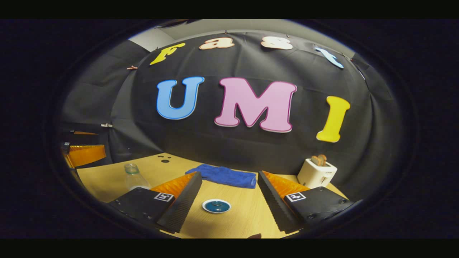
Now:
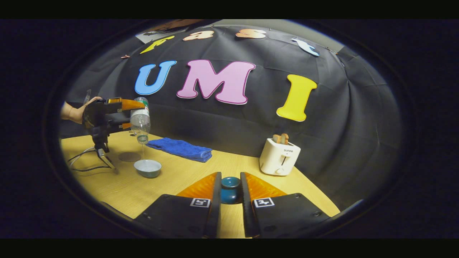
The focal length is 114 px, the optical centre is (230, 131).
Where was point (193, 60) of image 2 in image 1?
[226, 77]
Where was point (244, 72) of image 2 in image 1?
[287, 95]
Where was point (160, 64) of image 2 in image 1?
[184, 81]
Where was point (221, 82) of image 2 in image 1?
[264, 108]
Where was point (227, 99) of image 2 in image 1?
[272, 127]
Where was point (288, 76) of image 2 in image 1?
[327, 98]
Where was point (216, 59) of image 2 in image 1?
[253, 77]
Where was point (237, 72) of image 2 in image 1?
[279, 96]
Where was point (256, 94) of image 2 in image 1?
[298, 118]
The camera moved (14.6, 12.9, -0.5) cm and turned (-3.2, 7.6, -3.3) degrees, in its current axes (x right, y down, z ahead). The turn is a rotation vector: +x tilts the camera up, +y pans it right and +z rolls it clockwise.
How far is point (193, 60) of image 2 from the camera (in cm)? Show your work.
Same point in image 1: (226, 77)
Lens distortion: too large to triangulate
Estimated depth ≈ 55.1 cm
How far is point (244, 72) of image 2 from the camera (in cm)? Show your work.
Same point in image 1: (287, 95)
Lens distortion: too large to triangulate
Estimated depth ≈ 51.3 cm
